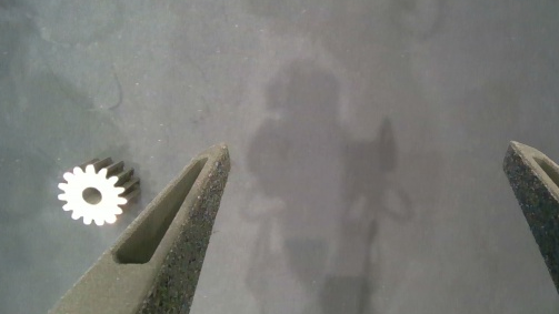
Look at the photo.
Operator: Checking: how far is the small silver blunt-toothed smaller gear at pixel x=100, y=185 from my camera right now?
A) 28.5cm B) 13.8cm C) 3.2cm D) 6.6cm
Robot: A
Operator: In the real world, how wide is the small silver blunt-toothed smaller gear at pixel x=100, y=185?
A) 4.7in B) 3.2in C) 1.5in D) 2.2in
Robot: D
